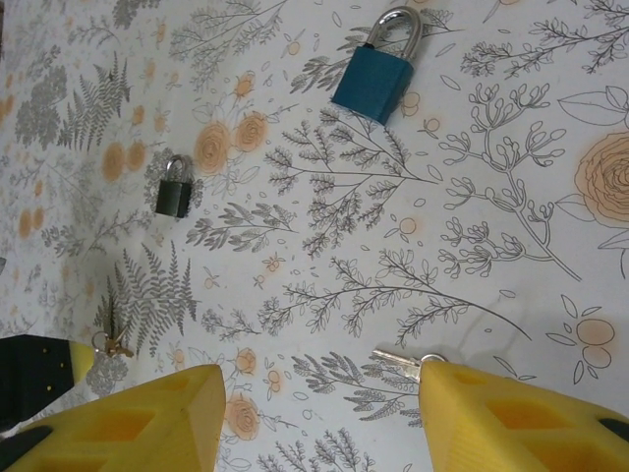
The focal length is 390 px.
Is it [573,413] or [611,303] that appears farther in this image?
[611,303]

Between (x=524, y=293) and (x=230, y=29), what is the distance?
0.278 m

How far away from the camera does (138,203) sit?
35.2cm

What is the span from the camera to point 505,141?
0.182m

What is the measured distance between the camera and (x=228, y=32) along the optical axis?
0.300m

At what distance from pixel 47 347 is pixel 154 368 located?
0.079 m

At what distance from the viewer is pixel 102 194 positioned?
389 mm

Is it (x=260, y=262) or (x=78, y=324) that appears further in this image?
(x=78, y=324)

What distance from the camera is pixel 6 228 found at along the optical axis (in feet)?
1.743

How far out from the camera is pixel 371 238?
218 mm

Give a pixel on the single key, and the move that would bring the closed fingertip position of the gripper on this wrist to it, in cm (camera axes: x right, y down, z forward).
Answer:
(395, 361), offset (4.1, 3.1, 11.1)

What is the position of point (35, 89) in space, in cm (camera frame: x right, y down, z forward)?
(-37.8, -19.6, 51.0)

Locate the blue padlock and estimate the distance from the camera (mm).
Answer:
[372,81], 209 mm

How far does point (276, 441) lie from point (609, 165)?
23.5 centimetres

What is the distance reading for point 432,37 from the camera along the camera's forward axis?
20.6cm

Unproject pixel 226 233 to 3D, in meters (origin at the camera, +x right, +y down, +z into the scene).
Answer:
(-0.067, -0.002, 0.284)

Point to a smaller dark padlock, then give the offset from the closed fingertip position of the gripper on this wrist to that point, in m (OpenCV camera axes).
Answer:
[174,197], offset (-0.114, -0.066, 0.210)

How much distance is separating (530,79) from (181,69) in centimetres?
27.5

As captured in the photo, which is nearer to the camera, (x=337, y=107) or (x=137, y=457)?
(x=137, y=457)

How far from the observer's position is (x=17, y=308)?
0.490 m
